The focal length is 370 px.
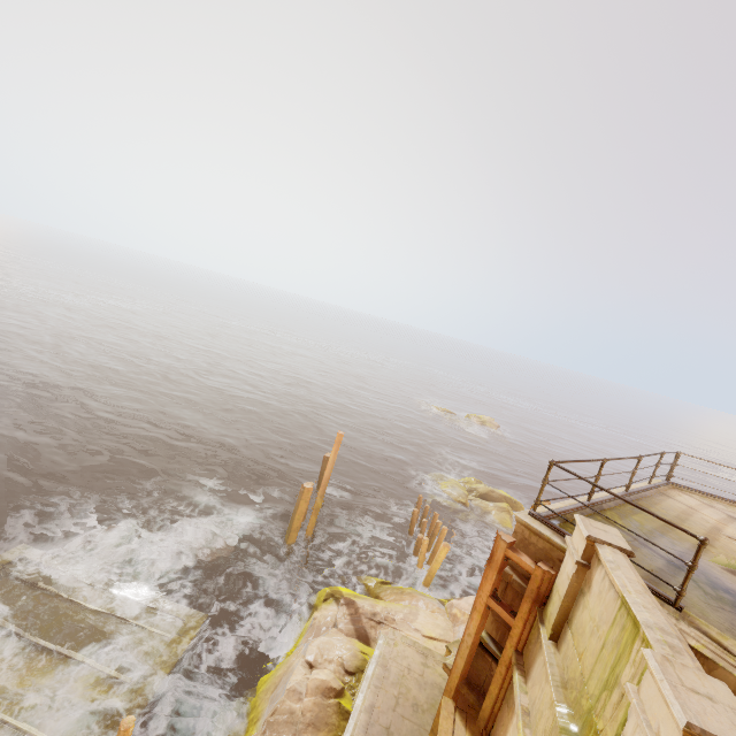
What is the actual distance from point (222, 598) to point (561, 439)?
57836 millimetres

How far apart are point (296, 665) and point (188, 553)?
6869 millimetres

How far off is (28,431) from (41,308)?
4109cm

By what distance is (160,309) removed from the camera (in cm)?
7875

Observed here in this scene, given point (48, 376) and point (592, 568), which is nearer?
point (592, 568)

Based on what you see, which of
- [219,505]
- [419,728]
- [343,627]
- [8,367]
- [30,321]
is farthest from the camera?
[30,321]

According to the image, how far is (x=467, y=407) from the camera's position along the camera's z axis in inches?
2511

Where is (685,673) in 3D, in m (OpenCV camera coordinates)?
(2.33, 2.24, 2.70)

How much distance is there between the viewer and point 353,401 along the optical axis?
4659 cm

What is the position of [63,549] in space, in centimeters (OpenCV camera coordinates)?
(-1084, 646, 1312)

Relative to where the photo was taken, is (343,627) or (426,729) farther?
(343,627)

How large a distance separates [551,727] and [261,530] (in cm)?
1603

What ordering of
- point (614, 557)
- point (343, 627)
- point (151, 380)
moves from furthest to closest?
point (151, 380)
point (343, 627)
point (614, 557)

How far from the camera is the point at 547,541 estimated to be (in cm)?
567

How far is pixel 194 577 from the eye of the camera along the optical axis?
13648mm

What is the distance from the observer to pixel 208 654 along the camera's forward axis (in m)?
11.4

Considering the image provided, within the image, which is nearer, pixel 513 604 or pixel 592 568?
pixel 592 568

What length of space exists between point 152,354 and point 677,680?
48.8 meters

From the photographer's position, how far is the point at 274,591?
47.4 ft

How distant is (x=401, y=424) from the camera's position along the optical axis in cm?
4228

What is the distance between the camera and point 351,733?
7.29 m

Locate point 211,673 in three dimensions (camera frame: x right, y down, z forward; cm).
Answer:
(-466, 906, 1091)

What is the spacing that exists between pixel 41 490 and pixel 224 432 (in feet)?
38.3
